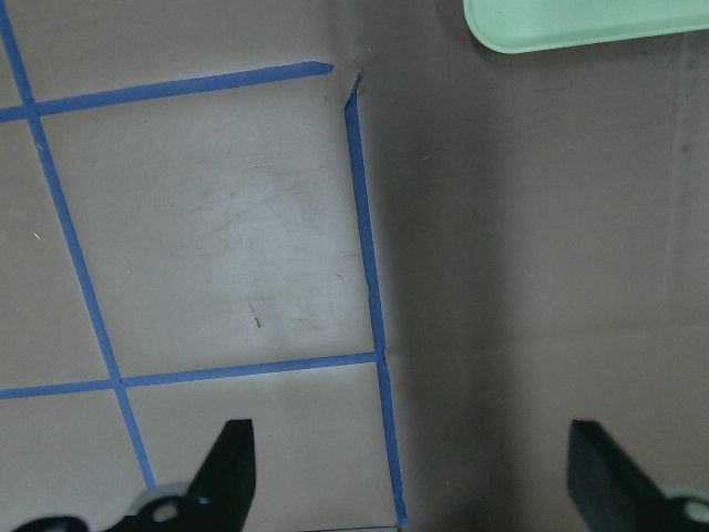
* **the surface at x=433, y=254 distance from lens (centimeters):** 42
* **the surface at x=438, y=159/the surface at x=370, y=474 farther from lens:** surface at x=370, y=474
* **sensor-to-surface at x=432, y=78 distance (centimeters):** 37
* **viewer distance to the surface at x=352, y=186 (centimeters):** 40
